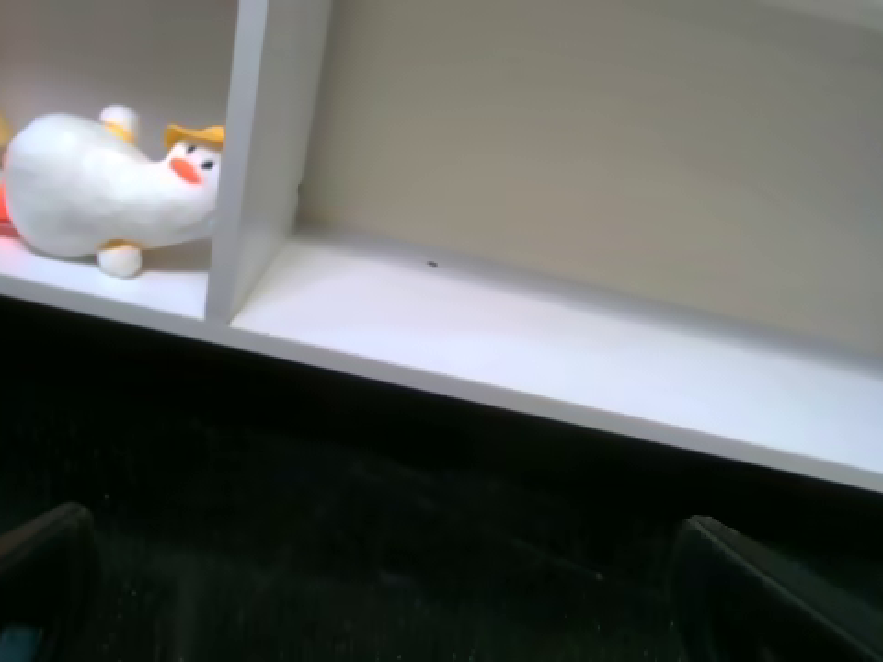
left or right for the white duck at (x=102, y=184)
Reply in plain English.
In this image, the white duck at (x=102, y=184) sits on the gripper's left.
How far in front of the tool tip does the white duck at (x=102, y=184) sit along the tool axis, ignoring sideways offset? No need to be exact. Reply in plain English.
Counting only the direction the gripper points, the white duck at (x=102, y=184) is ahead of the jaw tips by 9 inches.
